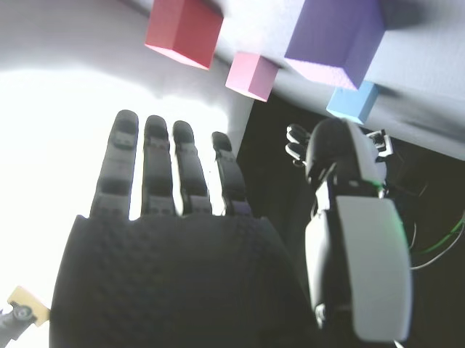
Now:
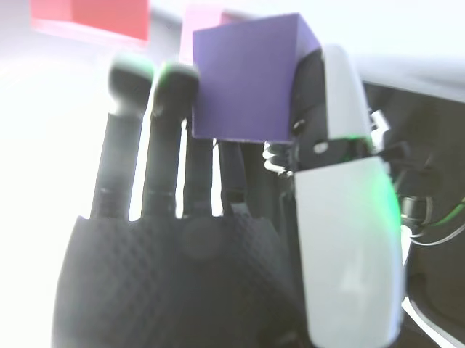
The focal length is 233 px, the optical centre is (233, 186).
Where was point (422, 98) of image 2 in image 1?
[425, 152]
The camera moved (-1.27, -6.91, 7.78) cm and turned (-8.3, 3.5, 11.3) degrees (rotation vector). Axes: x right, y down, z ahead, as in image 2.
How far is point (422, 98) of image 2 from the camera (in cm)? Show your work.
Match in image 1: (425, 152)
Lens distortion: too large to triangulate
Estimated depth ~ 60.2 cm
